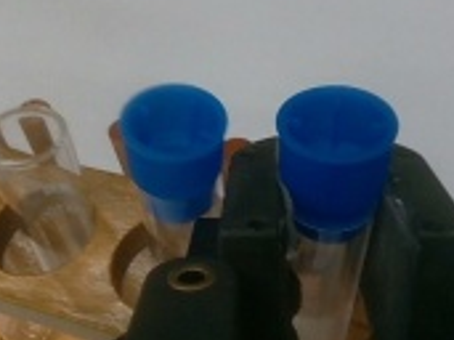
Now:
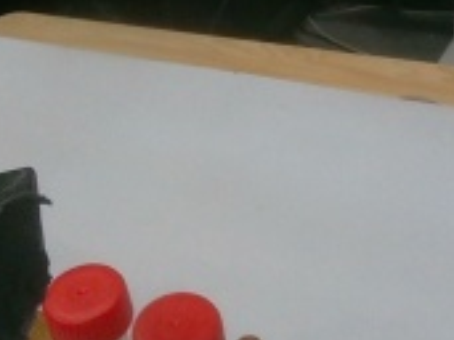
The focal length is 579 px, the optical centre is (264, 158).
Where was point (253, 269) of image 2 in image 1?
[43, 60]
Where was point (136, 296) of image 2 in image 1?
out of view
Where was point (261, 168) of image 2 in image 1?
out of view
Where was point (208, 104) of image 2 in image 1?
out of view
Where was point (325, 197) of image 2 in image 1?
out of view
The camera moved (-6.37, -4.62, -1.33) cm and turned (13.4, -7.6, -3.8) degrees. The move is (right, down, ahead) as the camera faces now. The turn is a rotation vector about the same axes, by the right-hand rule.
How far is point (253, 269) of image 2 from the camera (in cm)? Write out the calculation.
Match in image 1: (43, 60)
Lens distortion: small
Without the rotation = (43, 60) rotated by (-13.4, 7.6, 3.8) degrees = (132, 186)
Disparity in x = 132 - 253 = -121 px
Pixels from centre = 132 - 264 = -132 px
Depth = (focal length · move right - pixels from centre · move ahead) / disparity = (579 · (-6.37) - (-132) · (-1.33)) / (-121) = (-3688.23 - 175.56) / (-121) = -3863.79 / (-121) = 31.9 cm
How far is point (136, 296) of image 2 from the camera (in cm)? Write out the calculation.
Match in image 1: out of view, so can't triangulate
Depth by eye ≈ 31.0 cm
